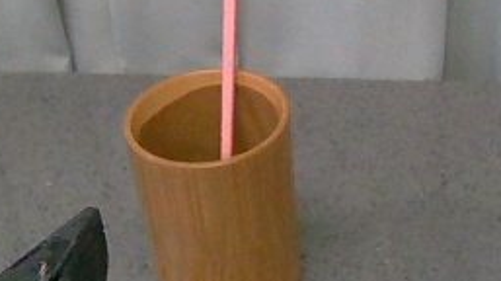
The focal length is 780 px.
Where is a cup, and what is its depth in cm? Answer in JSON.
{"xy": [221, 215], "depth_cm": 36.6}
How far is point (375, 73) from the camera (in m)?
0.653
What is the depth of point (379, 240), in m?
0.492
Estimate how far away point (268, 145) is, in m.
0.367
